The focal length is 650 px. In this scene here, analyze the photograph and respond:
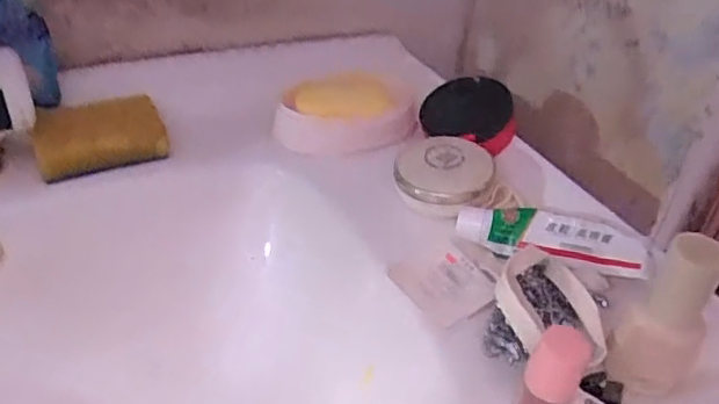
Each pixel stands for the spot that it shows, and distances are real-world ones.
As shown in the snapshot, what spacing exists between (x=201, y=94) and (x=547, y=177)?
0.28 meters

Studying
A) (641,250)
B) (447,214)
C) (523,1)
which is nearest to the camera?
(641,250)

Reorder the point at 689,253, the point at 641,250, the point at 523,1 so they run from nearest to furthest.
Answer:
the point at 689,253 → the point at 641,250 → the point at 523,1

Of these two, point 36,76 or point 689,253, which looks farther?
point 36,76

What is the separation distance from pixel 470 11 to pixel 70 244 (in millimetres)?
449

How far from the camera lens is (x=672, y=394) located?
35.0 centimetres

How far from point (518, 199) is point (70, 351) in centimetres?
34.2

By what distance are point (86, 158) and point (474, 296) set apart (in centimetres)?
29.2

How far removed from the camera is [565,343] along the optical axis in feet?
0.99

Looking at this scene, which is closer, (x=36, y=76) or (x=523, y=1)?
(x=36, y=76)

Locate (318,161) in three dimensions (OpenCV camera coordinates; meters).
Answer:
(-0.032, -0.031, 0.509)

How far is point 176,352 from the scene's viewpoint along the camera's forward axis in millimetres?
484

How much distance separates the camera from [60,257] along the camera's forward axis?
0.47 meters

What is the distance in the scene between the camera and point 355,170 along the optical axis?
1.629ft

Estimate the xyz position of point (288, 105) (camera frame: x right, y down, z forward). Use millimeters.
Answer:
(-57, -77, 518)

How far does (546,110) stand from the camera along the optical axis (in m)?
0.56

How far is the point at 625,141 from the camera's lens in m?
0.53

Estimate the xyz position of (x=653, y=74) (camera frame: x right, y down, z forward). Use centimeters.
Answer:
(21.6, -9.3, 47.5)

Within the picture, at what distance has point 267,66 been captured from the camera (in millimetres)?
541

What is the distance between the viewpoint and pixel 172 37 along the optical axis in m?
0.55

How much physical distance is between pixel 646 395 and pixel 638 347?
34mm

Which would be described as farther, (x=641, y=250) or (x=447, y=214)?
(x=447, y=214)

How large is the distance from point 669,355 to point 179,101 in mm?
395
